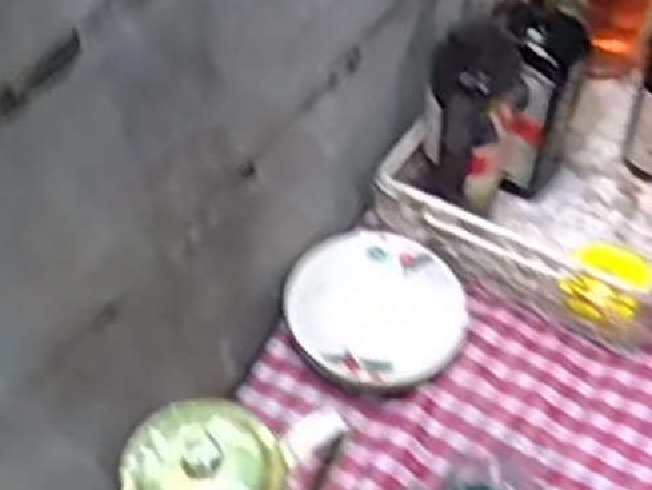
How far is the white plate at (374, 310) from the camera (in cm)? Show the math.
Opposite edges: (282, 311), (469, 311)
Physical size: about 15.7 cm
Size in pixels = 469 - 282 = 187 px
Focal length: about 1030 px
Distance = focal length * physical size / size in pixels = 1030 * 15.7 / 187 = 86.5 cm
